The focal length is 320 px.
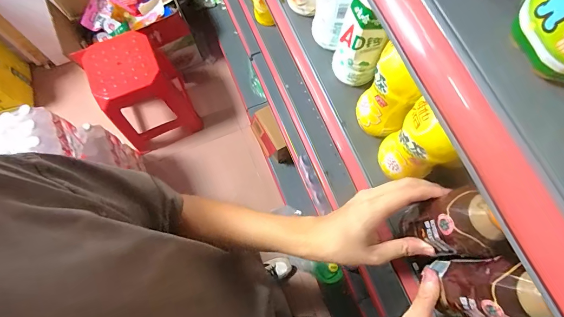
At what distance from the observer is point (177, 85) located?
1.744 metres

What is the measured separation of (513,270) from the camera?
268mm

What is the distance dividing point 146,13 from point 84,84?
59.9 centimetres

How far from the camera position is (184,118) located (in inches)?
64.11

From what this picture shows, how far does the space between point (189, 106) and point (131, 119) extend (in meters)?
0.290

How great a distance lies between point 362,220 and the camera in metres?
0.342

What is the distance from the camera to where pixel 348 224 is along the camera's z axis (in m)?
0.350

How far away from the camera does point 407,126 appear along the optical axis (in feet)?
1.065

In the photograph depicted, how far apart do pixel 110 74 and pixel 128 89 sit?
0.109m

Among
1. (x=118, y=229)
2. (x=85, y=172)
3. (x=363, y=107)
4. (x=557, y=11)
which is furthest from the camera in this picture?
(x=363, y=107)

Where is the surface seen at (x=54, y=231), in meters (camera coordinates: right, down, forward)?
(-0.171, 0.055, 0.242)

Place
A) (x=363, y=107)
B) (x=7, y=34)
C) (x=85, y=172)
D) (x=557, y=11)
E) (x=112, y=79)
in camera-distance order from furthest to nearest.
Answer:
(x=7, y=34), (x=112, y=79), (x=363, y=107), (x=85, y=172), (x=557, y=11)

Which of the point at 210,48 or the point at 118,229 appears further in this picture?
the point at 210,48

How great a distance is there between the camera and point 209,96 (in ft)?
5.837

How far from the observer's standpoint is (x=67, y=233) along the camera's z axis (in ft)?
0.812

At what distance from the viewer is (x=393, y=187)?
350 mm

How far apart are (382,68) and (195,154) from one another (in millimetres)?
1511

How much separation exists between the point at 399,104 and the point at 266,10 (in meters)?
0.554

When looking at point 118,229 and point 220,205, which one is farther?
point 220,205

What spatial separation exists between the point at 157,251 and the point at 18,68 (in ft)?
6.824

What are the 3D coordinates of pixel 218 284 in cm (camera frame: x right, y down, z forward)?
(-7.6, 15.0, 38.4)

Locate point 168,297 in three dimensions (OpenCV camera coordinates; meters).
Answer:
(-0.099, 0.121, 0.278)

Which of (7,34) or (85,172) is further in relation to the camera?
(7,34)
